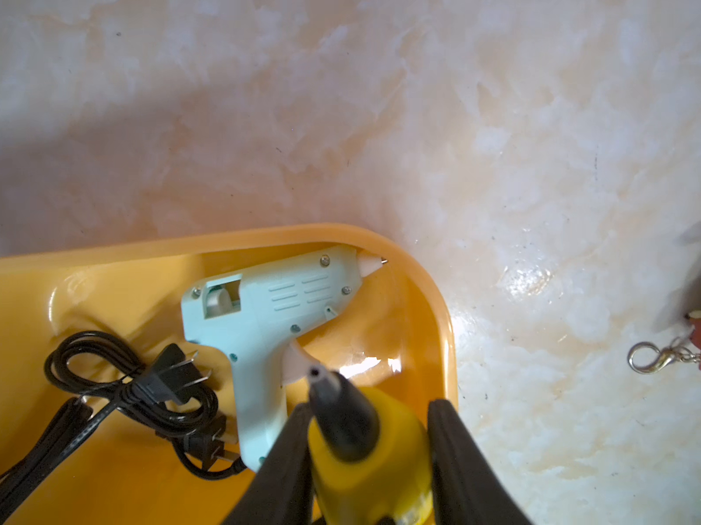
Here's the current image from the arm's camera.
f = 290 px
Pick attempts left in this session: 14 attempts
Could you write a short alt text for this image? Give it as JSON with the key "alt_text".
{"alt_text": "A robot gripper with a yellow and black object between its fingers, above a yellow container holding a pale mint glue gun and black cords, on a glossy marbled surface."}
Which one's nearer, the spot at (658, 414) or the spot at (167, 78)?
The spot at (167, 78).
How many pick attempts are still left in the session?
14 attempts
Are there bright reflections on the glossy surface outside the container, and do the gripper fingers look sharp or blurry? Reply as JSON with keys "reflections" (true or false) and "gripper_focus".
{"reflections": true, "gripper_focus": "blurry"}
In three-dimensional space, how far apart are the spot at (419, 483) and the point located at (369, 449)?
14 millimeters.
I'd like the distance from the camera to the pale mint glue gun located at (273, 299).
155 millimeters.
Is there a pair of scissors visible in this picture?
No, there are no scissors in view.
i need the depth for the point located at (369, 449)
70 millimeters.
